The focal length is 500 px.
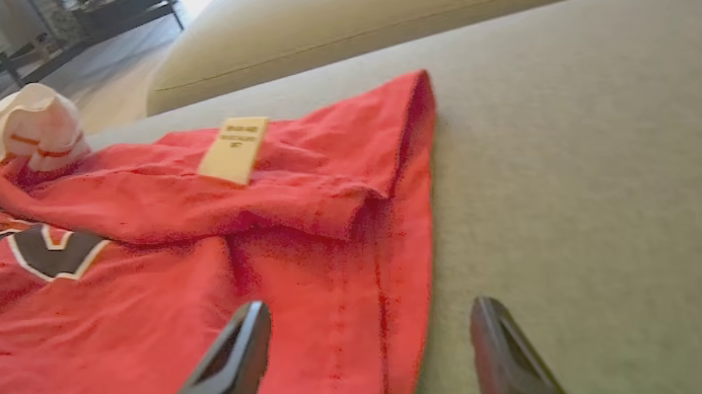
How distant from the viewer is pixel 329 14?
0.592 meters

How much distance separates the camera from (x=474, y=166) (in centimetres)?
21.5

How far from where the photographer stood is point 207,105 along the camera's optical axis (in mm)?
388

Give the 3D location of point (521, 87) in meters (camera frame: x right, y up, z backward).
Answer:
(0.085, 0.053, -0.256)

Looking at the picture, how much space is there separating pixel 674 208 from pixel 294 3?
0.546m

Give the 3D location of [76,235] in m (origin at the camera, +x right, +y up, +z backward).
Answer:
(-0.120, -0.017, -0.220)

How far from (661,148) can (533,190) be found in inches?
2.00

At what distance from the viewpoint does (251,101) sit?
0.363 meters

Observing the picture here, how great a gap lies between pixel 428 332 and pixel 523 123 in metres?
0.118

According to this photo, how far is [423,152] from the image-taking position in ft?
0.730

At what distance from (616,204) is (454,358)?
0.269 ft

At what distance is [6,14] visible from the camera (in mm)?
2776

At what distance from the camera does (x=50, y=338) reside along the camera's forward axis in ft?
0.583

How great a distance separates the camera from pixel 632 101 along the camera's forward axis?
219 mm

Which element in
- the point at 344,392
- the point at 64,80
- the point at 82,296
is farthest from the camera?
the point at 64,80

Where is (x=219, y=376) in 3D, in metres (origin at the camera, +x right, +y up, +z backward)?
(-0.023, -0.031, -0.084)

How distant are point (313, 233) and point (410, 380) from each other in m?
0.068

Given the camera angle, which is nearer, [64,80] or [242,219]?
[242,219]

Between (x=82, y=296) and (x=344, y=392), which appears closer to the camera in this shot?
(x=344, y=392)

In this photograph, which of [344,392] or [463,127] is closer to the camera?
[344,392]

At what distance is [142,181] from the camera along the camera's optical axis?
0.763ft

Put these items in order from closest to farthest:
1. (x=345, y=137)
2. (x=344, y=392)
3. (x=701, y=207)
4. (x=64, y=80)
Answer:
(x=344, y=392) → (x=701, y=207) → (x=345, y=137) → (x=64, y=80)

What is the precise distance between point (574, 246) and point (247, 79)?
1.639 ft
